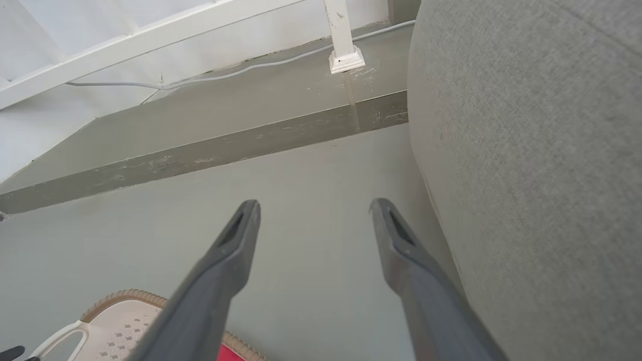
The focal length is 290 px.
I need to know which of the basket at <108, 331> and the point at <243, 140> is farther from the camera.
Answer:
The point at <243, 140>.
How far from the camera would you say the raised grey step at <196, 146> is?
Answer:
56.6 cm.
Compute the depth of the white railing at <166, 25> in camera coordinates.
Answer:
50.9 cm.
Which one is more in the foreground, the point at <217, 16> or the point at <52, 244>?
Answer:
The point at <217, 16>.
Can you tell how far the point at <415, 275> is from the camera?
Answer:
7.6 cm.
How far off is the point at <551, 302> from whoever took this picture?
Answer:
12.2 cm.
